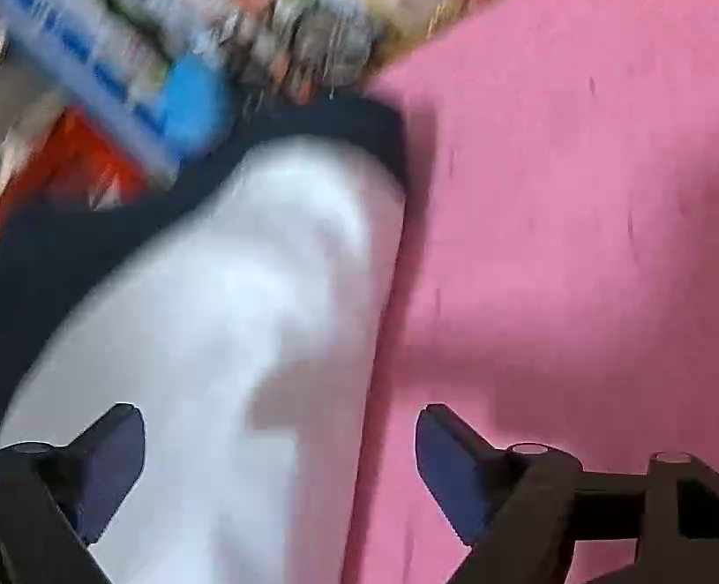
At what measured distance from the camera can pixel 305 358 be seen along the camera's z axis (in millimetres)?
211

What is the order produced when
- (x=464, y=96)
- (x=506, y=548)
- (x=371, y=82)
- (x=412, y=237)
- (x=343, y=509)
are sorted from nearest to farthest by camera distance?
1. (x=506, y=548)
2. (x=343, y=509)
3. (x=412, y=237)
4. (x=464, y=96)
5. (x=371, y=82)

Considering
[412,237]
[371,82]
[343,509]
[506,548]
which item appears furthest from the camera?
[371,82]

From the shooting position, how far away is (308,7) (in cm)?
48.7

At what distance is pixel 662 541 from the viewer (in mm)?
67

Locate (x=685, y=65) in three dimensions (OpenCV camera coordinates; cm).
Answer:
(13.6, -9.0, 23.6)

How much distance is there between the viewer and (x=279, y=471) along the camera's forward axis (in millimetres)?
186

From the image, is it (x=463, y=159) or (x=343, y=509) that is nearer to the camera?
(x=343, y=509)

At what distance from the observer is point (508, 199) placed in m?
0.26

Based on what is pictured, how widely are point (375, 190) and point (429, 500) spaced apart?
127 mm

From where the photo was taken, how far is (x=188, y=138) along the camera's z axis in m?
0.52

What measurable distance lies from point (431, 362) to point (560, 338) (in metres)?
0.05

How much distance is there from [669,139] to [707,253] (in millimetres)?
61

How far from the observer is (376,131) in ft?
0.95

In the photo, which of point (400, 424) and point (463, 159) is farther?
point (463, 159)

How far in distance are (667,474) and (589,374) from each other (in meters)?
0.10

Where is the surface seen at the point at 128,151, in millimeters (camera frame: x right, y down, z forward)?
(-212, -130, 573)

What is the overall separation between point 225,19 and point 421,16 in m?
0.17

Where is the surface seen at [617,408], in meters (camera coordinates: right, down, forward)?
(0.070, 0.031, 0.167)

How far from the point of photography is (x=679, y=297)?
175 mm

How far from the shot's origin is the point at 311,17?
18.87 inches

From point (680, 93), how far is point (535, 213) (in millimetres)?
77
